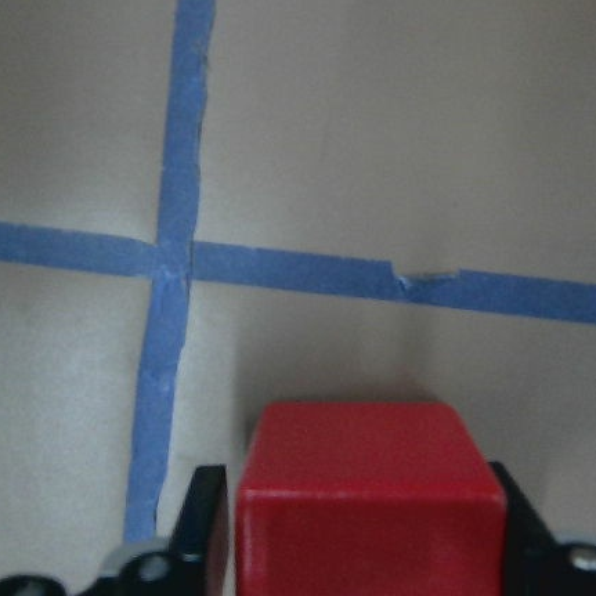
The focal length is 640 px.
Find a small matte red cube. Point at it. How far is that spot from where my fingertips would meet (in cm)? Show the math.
Where the fingertips would meet: at (346, 495), depth ≈ 16.0 cm
Small matte red cube: at (368, 498), depth ≈ 12.0 cm
Ahead = object depth − fingertip depth = 12.0 − 16.0 = -4.0 cm
Right of the fingertips ≈ 0.1 cm
Down from the fingertips ≈ -1.4 cm
Total distance = √(ahead² + right² + down²) = √((-4.0)² + 0.1² + (-1.4)²) = 4.2 cm
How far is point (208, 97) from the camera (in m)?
0.157
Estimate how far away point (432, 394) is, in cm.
16.3
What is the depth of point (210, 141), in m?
0.158
